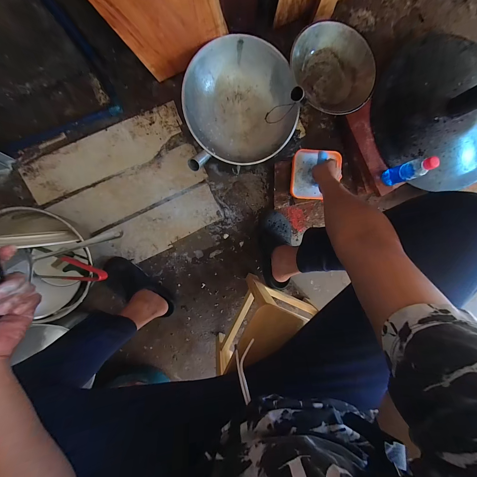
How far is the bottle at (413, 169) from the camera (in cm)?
62.4
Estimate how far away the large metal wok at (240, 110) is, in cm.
64.5
